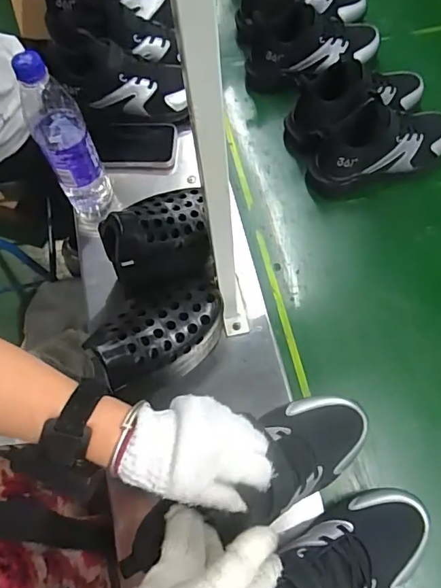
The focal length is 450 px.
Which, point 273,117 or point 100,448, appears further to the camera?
point 273,117

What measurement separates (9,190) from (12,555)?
49.75 inches

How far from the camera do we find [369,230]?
0.685 metres

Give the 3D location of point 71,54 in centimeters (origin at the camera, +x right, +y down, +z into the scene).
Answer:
(-22.2, -35.6, 71.4)

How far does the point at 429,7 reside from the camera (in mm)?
862

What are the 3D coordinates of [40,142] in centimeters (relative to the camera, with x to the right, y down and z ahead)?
(-22.3, -18.8, 59.3)

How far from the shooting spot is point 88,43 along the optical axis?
2.242 feet

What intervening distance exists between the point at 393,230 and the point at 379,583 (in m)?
0.474

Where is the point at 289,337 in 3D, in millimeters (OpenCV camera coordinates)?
(97, 61, 625)

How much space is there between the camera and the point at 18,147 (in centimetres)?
93.8

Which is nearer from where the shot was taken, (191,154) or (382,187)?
(382,187)

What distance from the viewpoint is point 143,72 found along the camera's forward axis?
2.313 ft

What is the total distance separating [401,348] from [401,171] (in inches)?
10.73

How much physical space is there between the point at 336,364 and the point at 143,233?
1.068ft

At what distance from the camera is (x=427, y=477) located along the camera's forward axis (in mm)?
541

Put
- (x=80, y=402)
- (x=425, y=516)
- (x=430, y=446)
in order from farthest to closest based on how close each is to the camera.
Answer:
(x=430, y=446) → (x=425, y=516) → (x=80, y=402)

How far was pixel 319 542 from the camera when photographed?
0.418m

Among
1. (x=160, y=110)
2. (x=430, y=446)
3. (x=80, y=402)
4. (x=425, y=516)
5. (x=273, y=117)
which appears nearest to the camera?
(x=80, y=402)

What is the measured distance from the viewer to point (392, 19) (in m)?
0.867

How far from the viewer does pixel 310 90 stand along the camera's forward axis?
2.284 feet

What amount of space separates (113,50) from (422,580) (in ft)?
2.633

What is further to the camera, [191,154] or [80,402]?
[191,154]

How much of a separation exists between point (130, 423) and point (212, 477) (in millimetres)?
79
